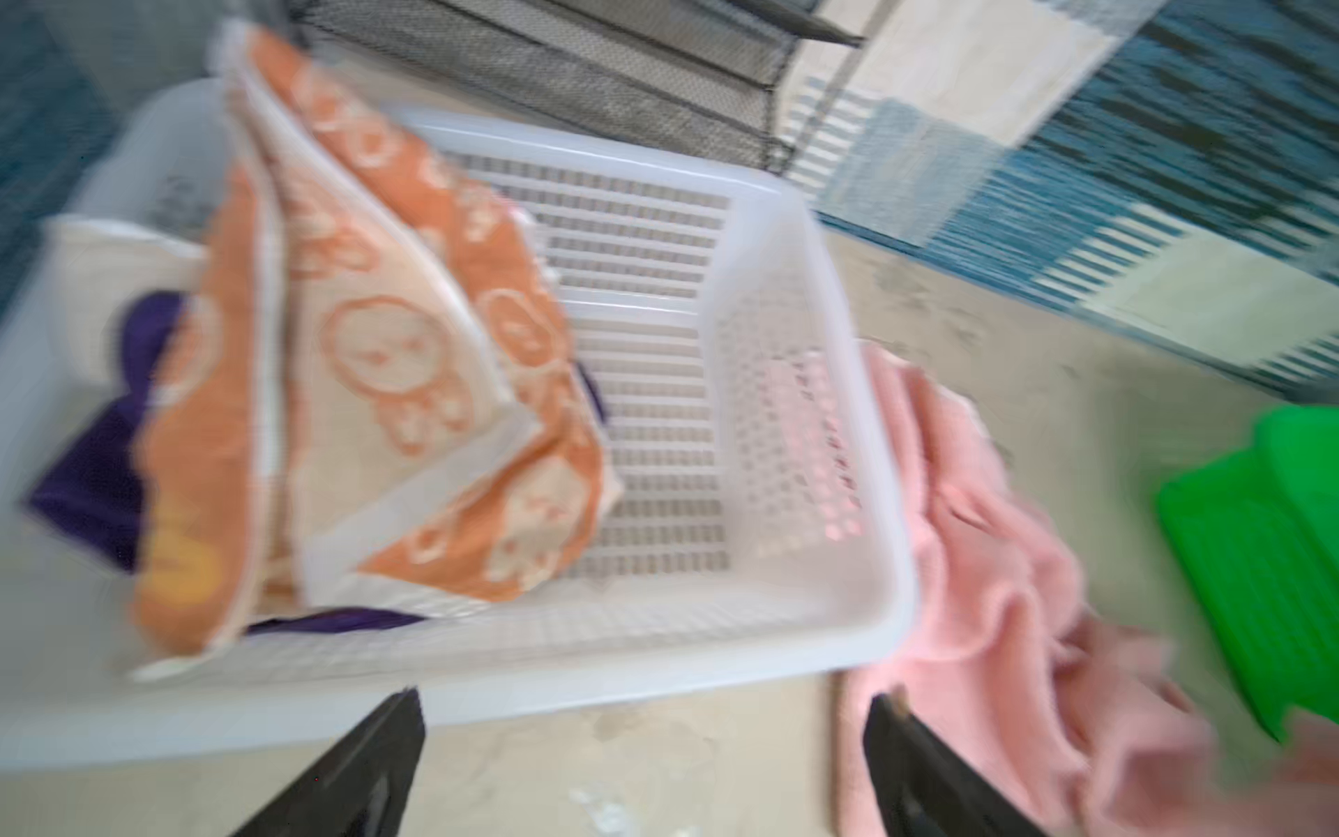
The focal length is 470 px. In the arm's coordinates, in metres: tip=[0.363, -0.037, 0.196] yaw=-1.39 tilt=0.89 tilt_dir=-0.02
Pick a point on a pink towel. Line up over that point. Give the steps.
Pink towel: pixel (1039, 690)
Going straight down, the gripper lands at: (580, 649)
Error right in the image: about 0.272 m
Error up in the image: about -0.027 m
Image right, in the arm's axes = (cos(yaw), sin(yaw)) = (cos(-1.39), sin(-1.39)) = (0.180, -0.984)
Image up, in the arm's axes = (-sin(yaw), cos(yaw)) = (0.984, 0.180)
Move = error right * image right + error up * image up = 0.272 * (0.180, -0.984) + (-0.027) * (0.984, 0.180) = (0.022, -0.273) m
Target = tip + move = (0.363, -0.037) + (0.022, -0.273) = (0.385, -0.310) m
Distance to move = sqrt(0.022^2 + (-0.273)^2) = 0.274 m
Lined up before moving (within 0.02 m)? 0.274 >= 0.02, so no
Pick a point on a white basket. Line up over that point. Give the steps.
White basket: pixel (741, 577)
Going straight down, the gripper lands at: (580, 649)
Error right in the image: about 0.116 m
Error up in the image: about 0.032 m
Image right, in the arm's axes = (cos(yaw), sin(yaw)) = (cos(-1.39), sin(-1.39)) = (0.180, -0.984)
Image up, in the arm's axes = (-sin(yaw), cos(yaw)) = (0.984, 0.180)
Move = error right * image right + error up * image up = 0.116 * (0.180, -0.984) + 0.032 * (0.984, 0.180) = (0.052, -0.108) m
Target = tip + move = (0.363, -0.037) + (0.052, -0.108) = (0.415, -0.145) m
Distance to move = sqrt(0.052^2 + (-0.108)^2) = 0.120 m
Lined up before moving (within 0.02 m)? 0.120 >= 0.02, so no
